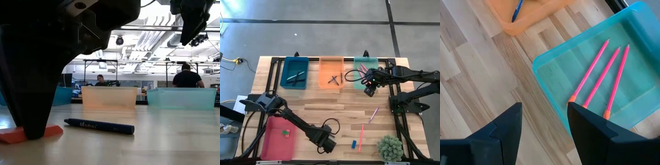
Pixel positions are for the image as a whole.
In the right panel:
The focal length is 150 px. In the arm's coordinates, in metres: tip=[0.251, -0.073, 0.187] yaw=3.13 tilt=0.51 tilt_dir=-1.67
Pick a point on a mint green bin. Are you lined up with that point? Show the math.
Mint green bin: pixel (640, 27)
Going straight down, the gripper lands at: (533, 106)
Error right in the image ≈ 0.225 m
Error up in the image ≈ 0.167 m
Image right, in the arm's axes = (cos(yaw), sin(yaw)) = (cos(3.13), sin(3.13)) = (-1.000, 0.012)
Image up, in the arm's axes = (-sin(yaw), cos(yaw)) = (-0.012, -1.000)
Move = error right × image right + error up × image up = 0.225 × (-1.000, 0.012) + 0.167 × (-0.012, -1.000) = (-0.227, -0.164) m
New position = tip + move = (0.251, -0.073) + (-0.227, -0.164) = (0.024, -0.237) m
Distance to move = √((-0.227)² + (-0.164)²) = 0.280 m
Lined up (within 0.02 m)? 0.280 ≥ 0.02, so no
